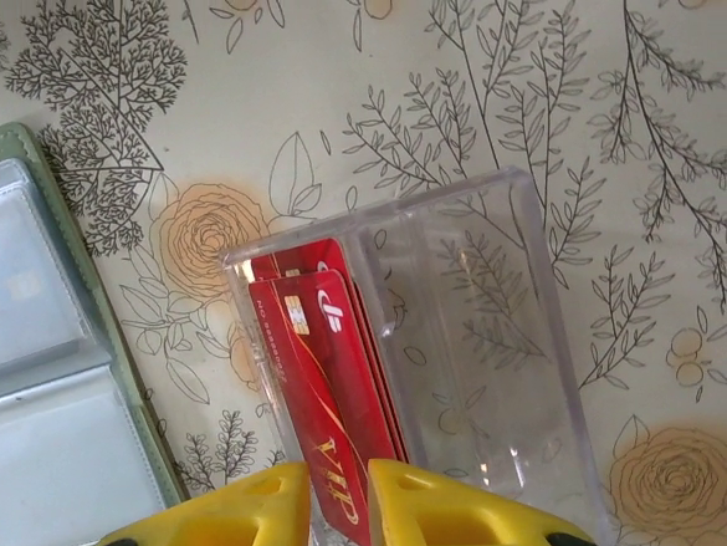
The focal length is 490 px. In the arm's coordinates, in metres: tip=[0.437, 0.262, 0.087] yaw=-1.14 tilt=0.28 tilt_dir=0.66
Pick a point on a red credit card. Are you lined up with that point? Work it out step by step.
Red credit card: at (333, 460)
Where the gripper would land: (345, 418)
Offset right in the picture ≈ -0.003 m
Offset up in the picture ≈ -0.019 m
Picture right, in the arm's axes = (cos(yaw), sin(yaw)) = (cos(-1.14), sin(-1.14)) = (0.418, -0.909)
Picture up, in the arm's axes = (-sin(yaw), cos(yaw)) = (0.909, 0.418)
Move = offset right · picture right + offset up · picture up = -0.003 · (0.418, -0.909) + (-0.019) · (0.909, 0.418) = (-0.019, -0.005) m
New position = tip + move = (0.437, 0.262) + (-0.019, -0.005) = (0.418, 0.257) m
Length of the move = √((-0.019)² + (-0.005)²) = 0.01965 m
Lined up (within 0.02 m)? 0.01965 < 0.02, so yes
